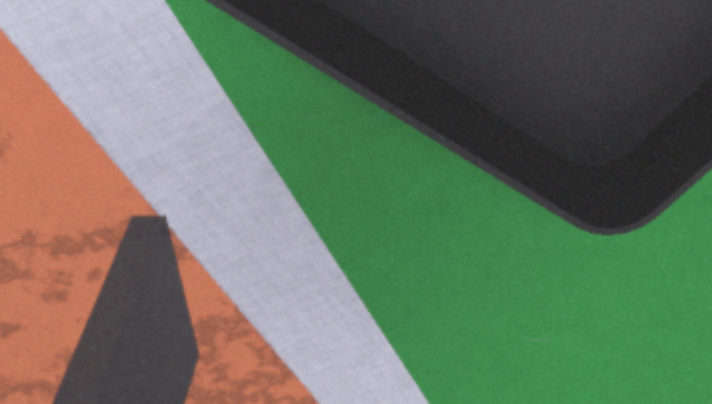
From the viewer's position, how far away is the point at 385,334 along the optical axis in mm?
429

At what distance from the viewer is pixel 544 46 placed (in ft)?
1.129

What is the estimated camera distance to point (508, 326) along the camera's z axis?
42.9 cm

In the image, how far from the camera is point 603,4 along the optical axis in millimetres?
334
